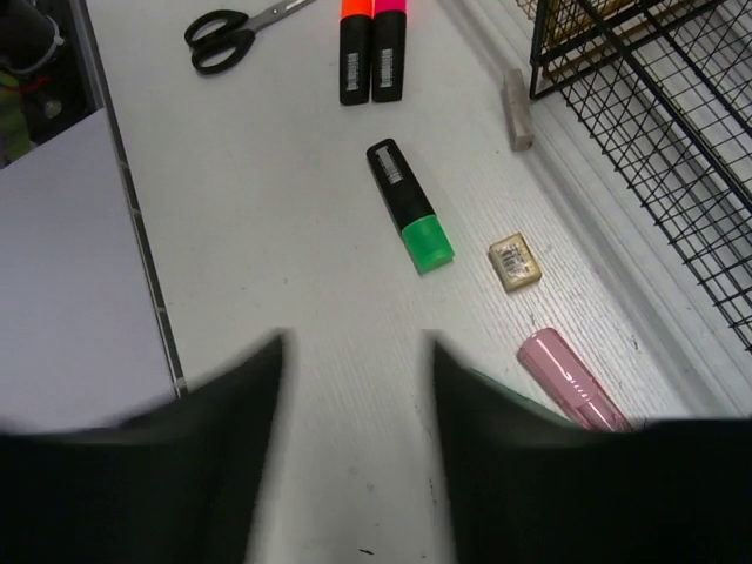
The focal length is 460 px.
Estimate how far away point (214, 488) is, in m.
0.076
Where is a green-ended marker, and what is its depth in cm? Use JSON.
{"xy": [409, 219], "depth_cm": 31.7}
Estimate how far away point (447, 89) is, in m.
0.351
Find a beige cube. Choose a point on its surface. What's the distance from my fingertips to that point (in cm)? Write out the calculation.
Where the fingertips would meet: at (356, 340), depth ≈ 14.9 cm
Beige cube: at (516, 260), depth ≈ 29.4 cm
Ahead = object depth − fingertip depth = 29.4 − 14.9 = 14.5 cm
Right of the fingertips ≈ 9.6 cm
Down from the fingertips ≈ -3.5 cm
Straight-line distance = √(ahead² + right² + down²) = √(14.5² + 9.6² + (-3.5)²) = 17.7 cm
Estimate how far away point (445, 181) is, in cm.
33.3
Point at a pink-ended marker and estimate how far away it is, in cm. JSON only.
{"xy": [389, 56], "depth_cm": 35.4}
